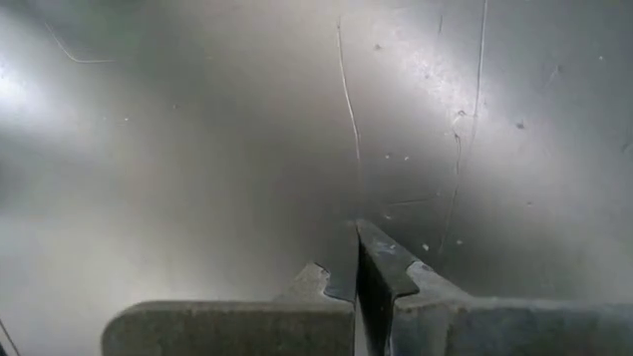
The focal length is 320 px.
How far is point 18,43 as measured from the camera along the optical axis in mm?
196

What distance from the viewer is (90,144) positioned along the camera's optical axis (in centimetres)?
17.6

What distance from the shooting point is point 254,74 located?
14.6cm

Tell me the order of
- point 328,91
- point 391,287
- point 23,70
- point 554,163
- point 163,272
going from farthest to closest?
point 23,70 → point 163,272 → point 328,91 → point 554,163 → point 391,287

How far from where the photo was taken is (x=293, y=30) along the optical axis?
14.1cm

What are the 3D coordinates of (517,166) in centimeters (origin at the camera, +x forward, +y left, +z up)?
(11.3, -7.1, 0.4)

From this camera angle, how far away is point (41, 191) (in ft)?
0.61

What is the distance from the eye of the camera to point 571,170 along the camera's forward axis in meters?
0.11

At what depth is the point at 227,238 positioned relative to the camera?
14.8 cm

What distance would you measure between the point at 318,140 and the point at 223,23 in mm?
74

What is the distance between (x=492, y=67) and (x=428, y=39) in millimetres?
26

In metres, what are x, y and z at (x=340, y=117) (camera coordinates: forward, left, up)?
(0.134, -0.010, 0.025)

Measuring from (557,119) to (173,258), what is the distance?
6.71 inches

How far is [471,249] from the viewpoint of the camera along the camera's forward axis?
0.12 metres

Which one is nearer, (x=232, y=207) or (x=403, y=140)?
(x=403, y=140)

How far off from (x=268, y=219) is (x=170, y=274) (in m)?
0.06

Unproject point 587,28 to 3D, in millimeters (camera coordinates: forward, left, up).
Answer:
(109, -92, 51)

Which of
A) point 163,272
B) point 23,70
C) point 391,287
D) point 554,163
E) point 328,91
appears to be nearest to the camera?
point 391,287

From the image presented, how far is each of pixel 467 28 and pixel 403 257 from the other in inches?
3.69

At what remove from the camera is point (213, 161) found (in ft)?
0.50

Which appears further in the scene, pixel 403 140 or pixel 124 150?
pixel 124 150

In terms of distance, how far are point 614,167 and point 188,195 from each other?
167 millimetres

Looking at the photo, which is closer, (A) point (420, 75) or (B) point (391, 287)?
(B) point (391, 287)
